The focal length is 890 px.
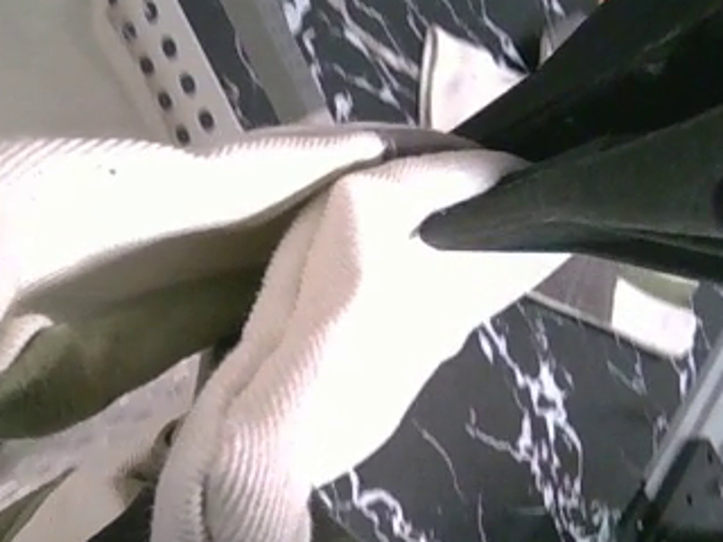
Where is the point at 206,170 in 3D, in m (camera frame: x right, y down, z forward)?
(-0.017, -0.011, 0.099)

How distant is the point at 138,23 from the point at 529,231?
0.226 meters

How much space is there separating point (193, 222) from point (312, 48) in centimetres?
35.3

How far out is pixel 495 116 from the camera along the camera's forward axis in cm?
15.2

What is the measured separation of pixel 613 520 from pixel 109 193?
492mm

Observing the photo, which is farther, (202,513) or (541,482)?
(541,482)

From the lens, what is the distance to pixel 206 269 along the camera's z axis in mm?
111

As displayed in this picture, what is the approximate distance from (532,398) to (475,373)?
0.157ft

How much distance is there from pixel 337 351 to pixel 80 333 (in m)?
0.029

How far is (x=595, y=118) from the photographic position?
0.136 metres

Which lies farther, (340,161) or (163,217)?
(340,161)

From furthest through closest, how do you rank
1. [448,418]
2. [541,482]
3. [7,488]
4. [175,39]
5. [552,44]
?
[552,44] > [541,482] > [448,418] > [175,39] > [7,488]

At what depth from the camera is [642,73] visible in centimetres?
12.4

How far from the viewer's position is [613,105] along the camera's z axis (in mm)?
132

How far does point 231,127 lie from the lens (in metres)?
0.330

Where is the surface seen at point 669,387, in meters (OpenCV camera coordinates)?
(0.196, 0.076, 0.594)

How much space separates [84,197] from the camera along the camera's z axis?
0.086m

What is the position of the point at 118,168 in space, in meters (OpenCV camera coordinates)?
(-0.025, -0.010, 0.088)

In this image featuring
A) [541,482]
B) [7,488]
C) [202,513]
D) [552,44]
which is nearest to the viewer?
[202,513]

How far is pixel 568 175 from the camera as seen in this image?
137 mm

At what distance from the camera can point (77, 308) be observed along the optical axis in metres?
0.095

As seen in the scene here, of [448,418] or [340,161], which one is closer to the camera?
[340,161]

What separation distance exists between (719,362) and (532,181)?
553 millimetres
